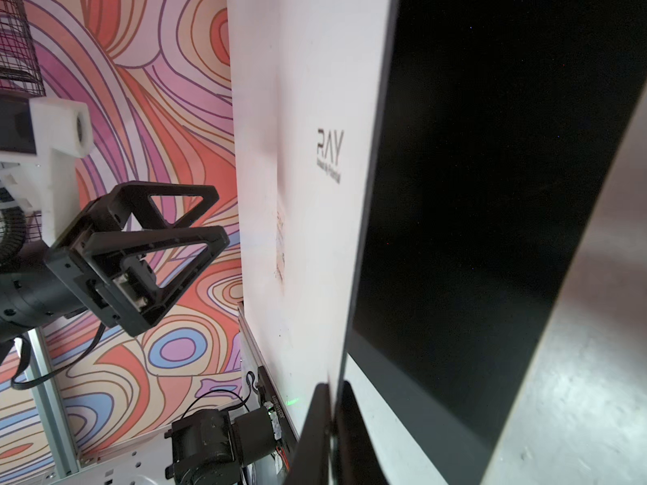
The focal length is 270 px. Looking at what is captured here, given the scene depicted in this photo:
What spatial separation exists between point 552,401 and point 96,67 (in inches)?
26.63

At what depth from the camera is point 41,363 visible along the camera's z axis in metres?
0.520

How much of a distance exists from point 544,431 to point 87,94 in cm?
67.6

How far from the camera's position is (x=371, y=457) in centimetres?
6.2

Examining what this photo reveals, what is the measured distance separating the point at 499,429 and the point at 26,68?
0.638m

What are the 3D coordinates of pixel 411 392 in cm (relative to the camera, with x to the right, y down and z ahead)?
(5.5, 8.7, 16.7)

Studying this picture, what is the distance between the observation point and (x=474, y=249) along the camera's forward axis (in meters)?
0.121

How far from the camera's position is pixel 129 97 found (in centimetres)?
49.5

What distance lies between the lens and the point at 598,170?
81mm

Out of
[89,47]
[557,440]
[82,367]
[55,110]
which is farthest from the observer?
[82,367]

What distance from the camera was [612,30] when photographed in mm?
75

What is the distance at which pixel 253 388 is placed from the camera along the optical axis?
51.0 centimetres

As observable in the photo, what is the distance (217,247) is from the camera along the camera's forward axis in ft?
0.712

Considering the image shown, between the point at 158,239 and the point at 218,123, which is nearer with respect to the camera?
the point at 158,239

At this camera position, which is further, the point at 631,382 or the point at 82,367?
the point at 82,367

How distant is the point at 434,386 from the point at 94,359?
27.75 inches

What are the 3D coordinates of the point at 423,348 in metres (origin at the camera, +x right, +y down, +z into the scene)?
(0.058, 0.058, 0.155)

